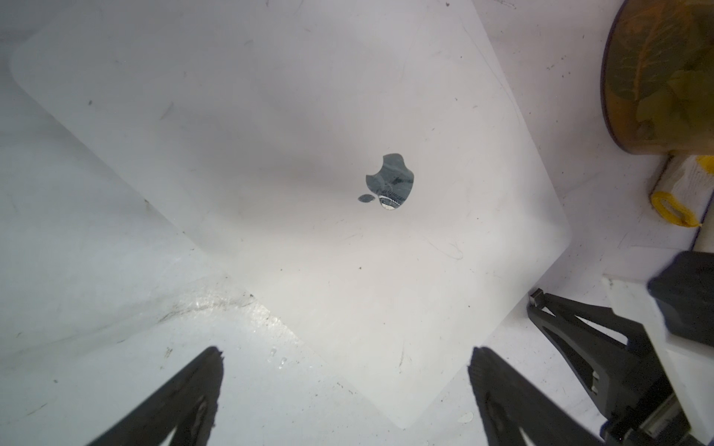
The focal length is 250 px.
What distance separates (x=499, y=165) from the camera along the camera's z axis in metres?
0.191

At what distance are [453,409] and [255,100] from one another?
0.919 feet

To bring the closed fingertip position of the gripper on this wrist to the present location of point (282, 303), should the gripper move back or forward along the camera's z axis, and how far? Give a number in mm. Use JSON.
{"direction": "forward", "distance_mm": 64}

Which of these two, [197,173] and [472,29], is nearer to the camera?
[197,173]

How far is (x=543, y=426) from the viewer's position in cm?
6.3

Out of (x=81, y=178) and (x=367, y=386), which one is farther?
(x=367, y=386)

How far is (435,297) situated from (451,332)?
0.120ft

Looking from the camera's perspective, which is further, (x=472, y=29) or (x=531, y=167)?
(x=531, y=167)

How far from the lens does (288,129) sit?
0.144 m

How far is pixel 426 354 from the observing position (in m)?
0.197

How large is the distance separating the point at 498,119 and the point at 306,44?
143 mm

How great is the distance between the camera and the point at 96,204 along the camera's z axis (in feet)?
0.412

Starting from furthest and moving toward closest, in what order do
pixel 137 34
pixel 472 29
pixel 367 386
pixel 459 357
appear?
pixel 459 357, pixel 367 386, pixel 472 29, pixel 137 34

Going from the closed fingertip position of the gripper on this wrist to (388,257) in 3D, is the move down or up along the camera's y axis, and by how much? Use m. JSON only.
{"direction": "up", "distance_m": 0.026}

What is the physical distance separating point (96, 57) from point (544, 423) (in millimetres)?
212

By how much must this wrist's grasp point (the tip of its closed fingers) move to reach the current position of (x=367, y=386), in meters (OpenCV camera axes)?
(0.012, 0.068, 0.095)

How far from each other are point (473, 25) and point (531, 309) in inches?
8.64

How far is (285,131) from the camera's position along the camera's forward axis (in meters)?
0.143

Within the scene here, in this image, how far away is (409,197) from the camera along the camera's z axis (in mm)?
169

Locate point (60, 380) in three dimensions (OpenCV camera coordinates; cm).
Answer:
(-15.7, 8.1, 13.5)

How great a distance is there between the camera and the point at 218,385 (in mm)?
92

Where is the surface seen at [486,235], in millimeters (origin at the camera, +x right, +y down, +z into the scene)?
(105, 11, 194)

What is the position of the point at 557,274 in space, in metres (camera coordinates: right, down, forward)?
(0.195, 0.049, 0.237)

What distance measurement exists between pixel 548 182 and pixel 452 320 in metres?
0.137

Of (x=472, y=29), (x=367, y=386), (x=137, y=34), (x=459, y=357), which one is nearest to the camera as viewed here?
(x=137, y=34)

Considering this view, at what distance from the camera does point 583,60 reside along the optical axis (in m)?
0.204

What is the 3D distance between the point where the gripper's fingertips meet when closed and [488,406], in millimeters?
49
